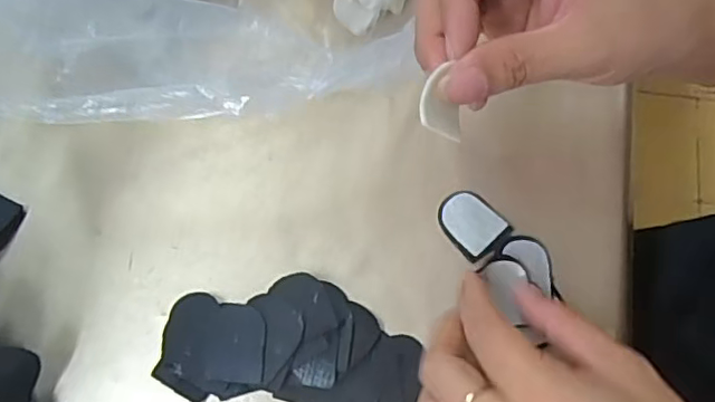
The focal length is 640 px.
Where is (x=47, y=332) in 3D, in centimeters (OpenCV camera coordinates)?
(-15.0, 6.3, 31.0)

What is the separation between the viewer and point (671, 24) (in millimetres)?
236

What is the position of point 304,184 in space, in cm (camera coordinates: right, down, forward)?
(-2.8, -0.9, 33.7)

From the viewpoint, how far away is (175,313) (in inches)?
12.21

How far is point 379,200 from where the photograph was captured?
0.334m

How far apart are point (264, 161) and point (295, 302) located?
0.083 meters

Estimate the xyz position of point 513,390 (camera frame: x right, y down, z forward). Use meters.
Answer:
(0.056, 0.068, 0.231)

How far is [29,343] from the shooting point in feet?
1.012

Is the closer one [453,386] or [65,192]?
[453,386]

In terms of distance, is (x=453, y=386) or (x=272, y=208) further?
(x=272, y=208)

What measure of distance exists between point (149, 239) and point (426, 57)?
0.557ft

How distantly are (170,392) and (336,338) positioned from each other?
82 millimetres

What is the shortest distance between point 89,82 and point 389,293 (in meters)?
0.175

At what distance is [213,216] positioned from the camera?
331 millimetres

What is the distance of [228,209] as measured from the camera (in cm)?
33.2

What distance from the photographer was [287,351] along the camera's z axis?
11.28 inches

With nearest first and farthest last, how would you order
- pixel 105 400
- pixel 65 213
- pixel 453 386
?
pixel 453 386 → pixel 105 400 → pixel 65 213

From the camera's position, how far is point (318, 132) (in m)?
0.345

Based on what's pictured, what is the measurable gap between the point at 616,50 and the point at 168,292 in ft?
0.745

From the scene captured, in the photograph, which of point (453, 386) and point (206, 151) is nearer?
point (453, 386)

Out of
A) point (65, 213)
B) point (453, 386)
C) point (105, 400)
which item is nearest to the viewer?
point (453, 386)

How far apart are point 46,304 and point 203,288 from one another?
0.077m

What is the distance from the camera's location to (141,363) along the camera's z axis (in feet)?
0.989
